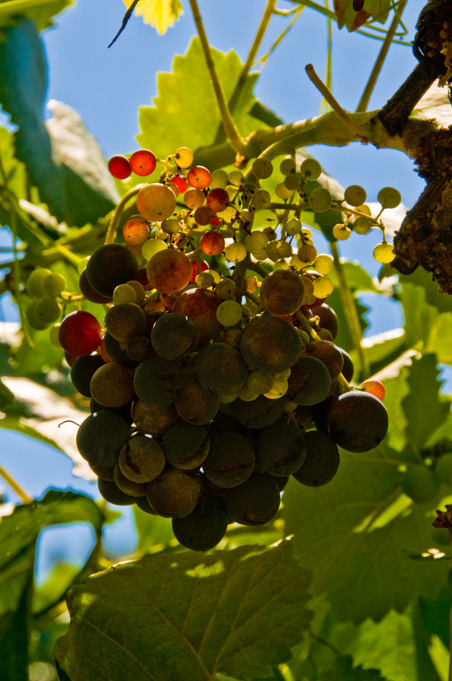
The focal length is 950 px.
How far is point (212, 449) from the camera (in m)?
0.264
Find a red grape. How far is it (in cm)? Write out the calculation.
Position in the image: (80, 333)
Edge pixels: (80, 310), (80, 356)
Size in pixels = 356 - 310 = 46 px
Actual size ≈ 1.4 cm
Distance from the camera = focal length × actual size / size in pixels = 950 × 1.4 / 46 = 28.9 cm
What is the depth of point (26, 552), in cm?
39.9
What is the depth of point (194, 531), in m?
0.272
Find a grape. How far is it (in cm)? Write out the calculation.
Position in the image: (357, 421)
Edge pixels: (341, 395), (373, 448)
Size in pixels = √((373 - 341)² + (448 - 395)²) = 62 px
Actual size ≈ 1.8 cm
Distance from the camera = focal length × actual size / size in pixels = 950 × 1.8 / 62 = 27.6 cm
